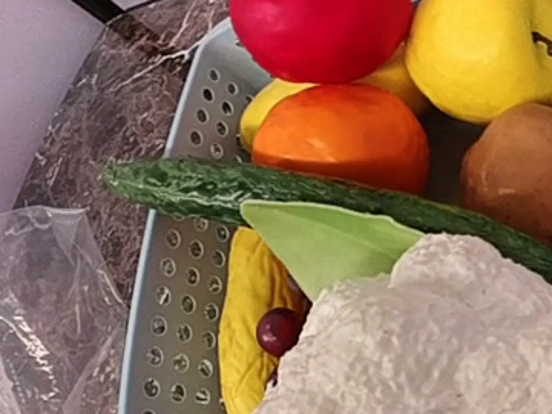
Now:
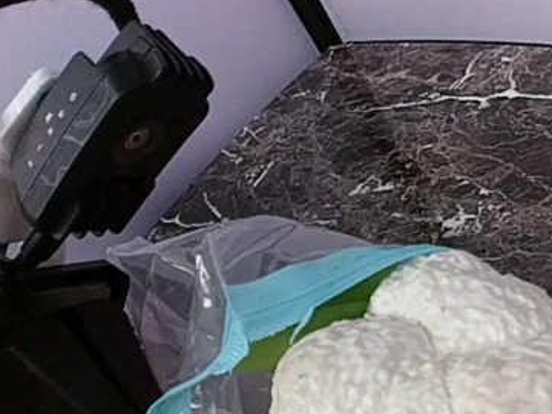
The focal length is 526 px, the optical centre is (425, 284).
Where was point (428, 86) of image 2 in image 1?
[156, 49]
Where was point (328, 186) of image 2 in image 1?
[87, 174]
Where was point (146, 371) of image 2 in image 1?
out of view
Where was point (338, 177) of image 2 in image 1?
[93, 163]
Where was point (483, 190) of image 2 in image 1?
hidden
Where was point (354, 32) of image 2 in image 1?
[127, 0]
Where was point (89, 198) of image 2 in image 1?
out of view
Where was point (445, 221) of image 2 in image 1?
hidden
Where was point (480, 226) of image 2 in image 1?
hidden
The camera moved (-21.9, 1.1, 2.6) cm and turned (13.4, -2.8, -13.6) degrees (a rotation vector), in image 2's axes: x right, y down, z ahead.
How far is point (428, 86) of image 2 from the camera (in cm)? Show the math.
Match in image 1: (156, 49)
Lens distortion: too large to triangulate
Depth by eye ≈ 52.6 cm
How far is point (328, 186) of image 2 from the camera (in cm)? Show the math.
Match in image 1: (87, 174)
Lens distortion: too large to triangulate
Depth by eye ≈ 48.3 cm
